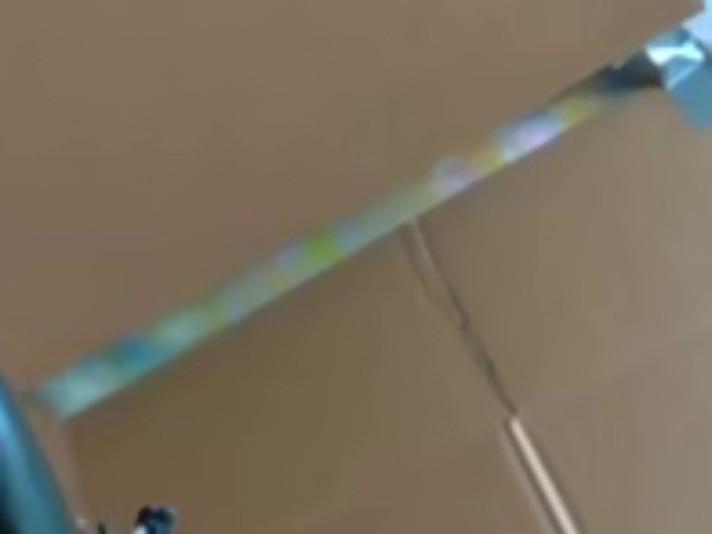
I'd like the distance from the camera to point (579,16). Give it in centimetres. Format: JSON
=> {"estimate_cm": 101.6}
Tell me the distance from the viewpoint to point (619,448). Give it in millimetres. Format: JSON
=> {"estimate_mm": 1049}
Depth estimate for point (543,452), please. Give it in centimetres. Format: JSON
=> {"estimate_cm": 107.3}
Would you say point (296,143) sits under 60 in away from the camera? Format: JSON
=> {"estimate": true}
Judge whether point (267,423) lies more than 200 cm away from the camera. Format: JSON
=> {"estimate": false}
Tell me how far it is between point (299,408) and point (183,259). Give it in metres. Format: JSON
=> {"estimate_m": 0.190}
